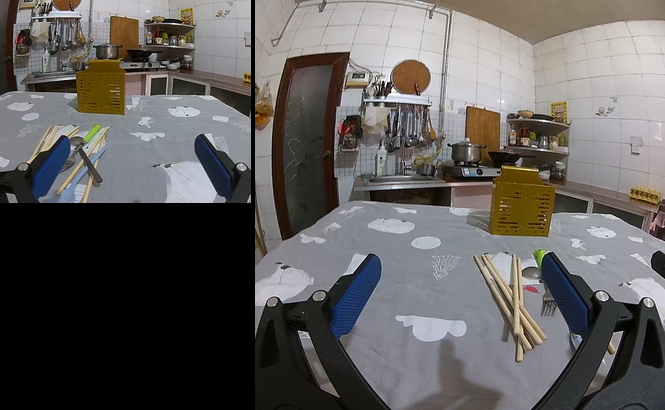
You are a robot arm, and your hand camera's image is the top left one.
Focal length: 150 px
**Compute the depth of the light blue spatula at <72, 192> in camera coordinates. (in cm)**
17.9 centimeters.

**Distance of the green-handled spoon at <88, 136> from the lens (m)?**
0.325 meters.

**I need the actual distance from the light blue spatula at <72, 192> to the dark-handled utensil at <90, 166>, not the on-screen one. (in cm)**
5.6 centimeters.

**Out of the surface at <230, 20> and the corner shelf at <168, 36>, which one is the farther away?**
The corner shelf at <168, 36>.

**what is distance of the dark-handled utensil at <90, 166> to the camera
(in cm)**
22.4 centimeters.

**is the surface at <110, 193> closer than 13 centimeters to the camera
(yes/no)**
No.

